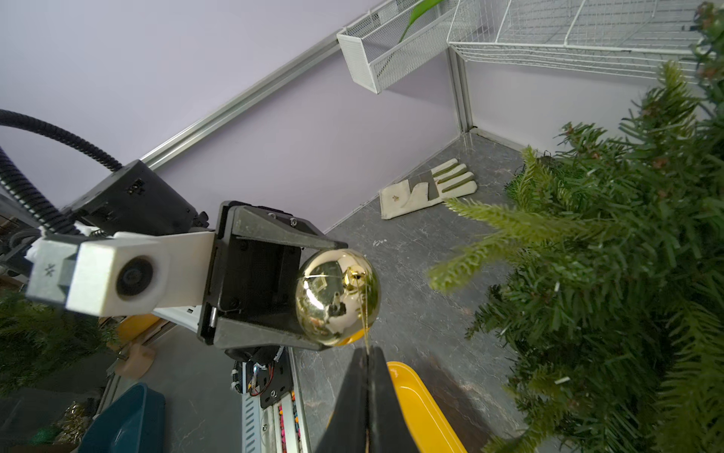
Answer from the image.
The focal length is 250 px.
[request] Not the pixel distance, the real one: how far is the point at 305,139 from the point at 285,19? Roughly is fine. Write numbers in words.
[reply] twenty-four centimetres
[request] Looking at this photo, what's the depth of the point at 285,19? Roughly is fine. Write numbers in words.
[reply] fifty-four centimetres
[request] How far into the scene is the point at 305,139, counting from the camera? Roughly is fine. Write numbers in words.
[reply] sixty-six centimetres
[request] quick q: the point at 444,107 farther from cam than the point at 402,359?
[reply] yes
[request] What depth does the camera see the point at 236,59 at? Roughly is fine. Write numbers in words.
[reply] fifty-four centimetres
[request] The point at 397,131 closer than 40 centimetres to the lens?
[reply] no
